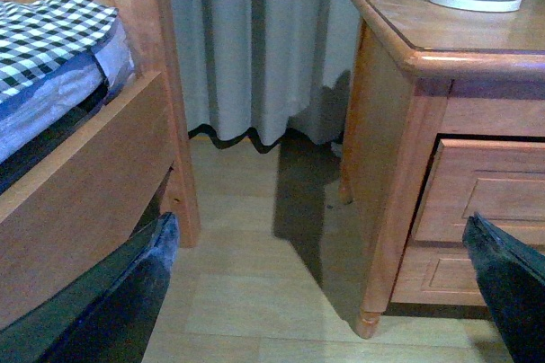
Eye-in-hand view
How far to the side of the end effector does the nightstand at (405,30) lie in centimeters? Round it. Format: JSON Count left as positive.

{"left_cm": -12}

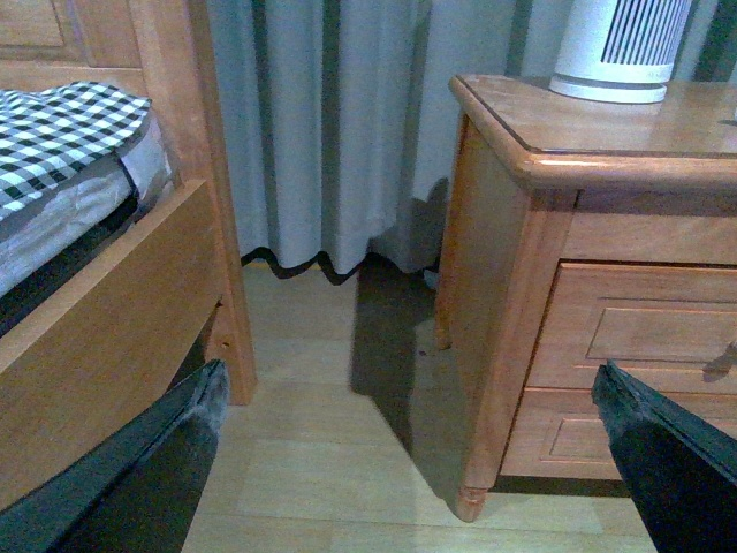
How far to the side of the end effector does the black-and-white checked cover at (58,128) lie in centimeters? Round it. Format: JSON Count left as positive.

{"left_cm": 26}

